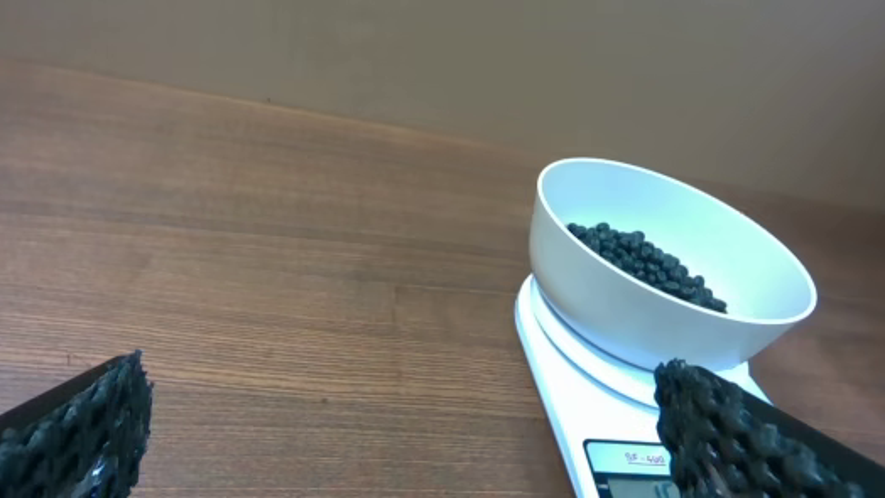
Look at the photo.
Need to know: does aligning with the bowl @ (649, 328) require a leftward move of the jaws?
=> no
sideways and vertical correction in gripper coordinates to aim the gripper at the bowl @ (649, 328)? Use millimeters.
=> 119 mm right; 112 mm down.
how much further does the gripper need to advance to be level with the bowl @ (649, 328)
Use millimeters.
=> 151 mm.
